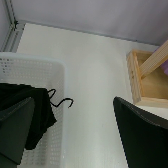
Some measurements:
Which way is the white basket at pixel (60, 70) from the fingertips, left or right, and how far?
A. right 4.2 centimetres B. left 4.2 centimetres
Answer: B
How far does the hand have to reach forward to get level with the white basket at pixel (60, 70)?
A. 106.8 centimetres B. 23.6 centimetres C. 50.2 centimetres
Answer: B
